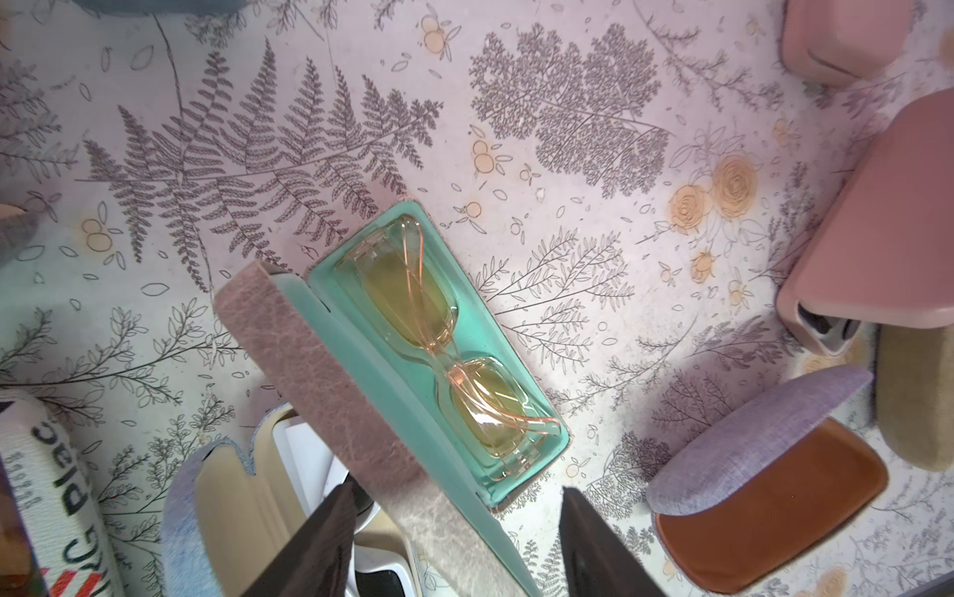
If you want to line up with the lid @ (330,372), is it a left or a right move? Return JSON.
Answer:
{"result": "left"}
